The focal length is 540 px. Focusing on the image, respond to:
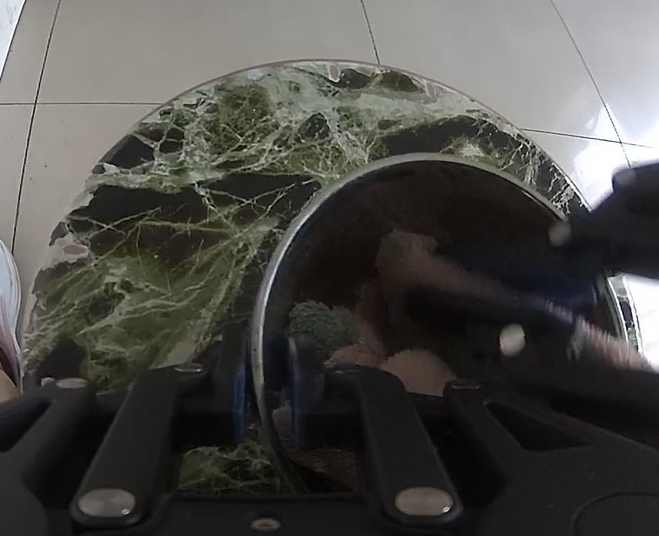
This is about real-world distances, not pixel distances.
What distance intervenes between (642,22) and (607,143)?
0.68m

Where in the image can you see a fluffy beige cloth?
(405,256)

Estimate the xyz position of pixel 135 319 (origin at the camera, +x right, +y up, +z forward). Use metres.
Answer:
(-0.070, -0.020, 0.187)

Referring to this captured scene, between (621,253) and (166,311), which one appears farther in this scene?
(166,311)

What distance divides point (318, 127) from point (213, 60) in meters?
0.71

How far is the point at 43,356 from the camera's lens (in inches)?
6.80

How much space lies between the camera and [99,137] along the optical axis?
2.481ft

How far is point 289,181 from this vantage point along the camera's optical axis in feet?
0.75

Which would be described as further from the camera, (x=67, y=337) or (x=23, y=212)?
(x=23, y=212)

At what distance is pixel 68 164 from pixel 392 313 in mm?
719

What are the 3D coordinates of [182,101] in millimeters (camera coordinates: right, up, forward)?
(-65, 74, 227)

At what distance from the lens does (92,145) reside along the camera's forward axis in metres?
0.75

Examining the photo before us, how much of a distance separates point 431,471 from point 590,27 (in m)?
1.55

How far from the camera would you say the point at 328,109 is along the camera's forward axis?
0.25 metres

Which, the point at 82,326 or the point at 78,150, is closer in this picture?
the point at 82,326

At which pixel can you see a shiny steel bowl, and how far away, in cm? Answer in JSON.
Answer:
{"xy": [329, 223], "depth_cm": 15.4}

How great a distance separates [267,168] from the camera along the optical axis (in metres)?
0.23

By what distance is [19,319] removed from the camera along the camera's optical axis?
617 mm

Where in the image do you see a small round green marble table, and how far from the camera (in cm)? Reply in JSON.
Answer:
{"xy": [181, 194], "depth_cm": 21.1}

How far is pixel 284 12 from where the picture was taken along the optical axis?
0.95 metres
